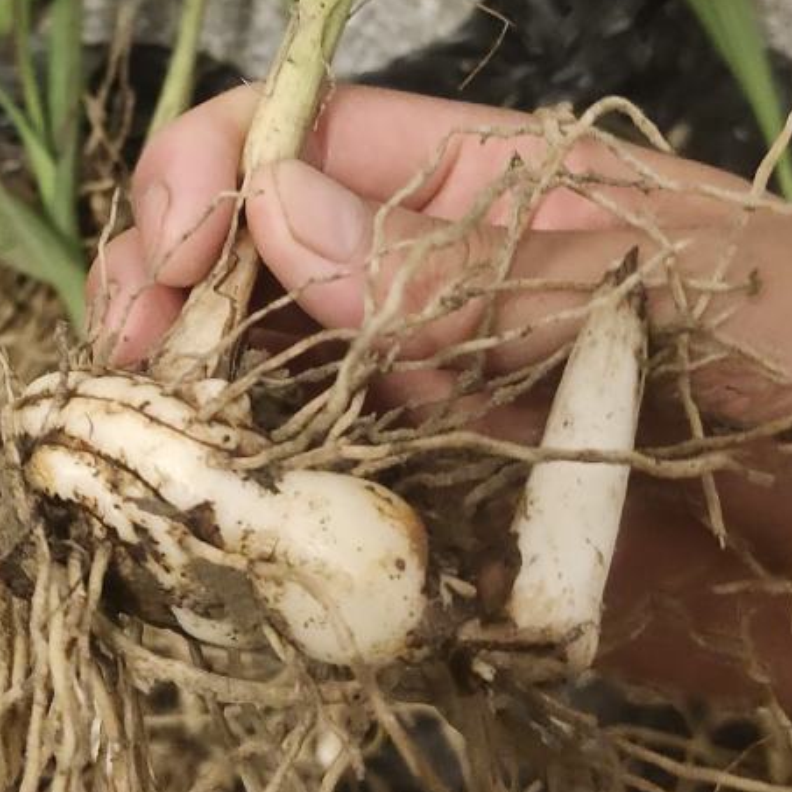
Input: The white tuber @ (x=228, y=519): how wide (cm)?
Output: approx. 2.7 centimeters
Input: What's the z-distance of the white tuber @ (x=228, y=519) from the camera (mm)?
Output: approx. 248 millimeters
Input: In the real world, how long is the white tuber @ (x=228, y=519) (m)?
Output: approx. 0.062 meters
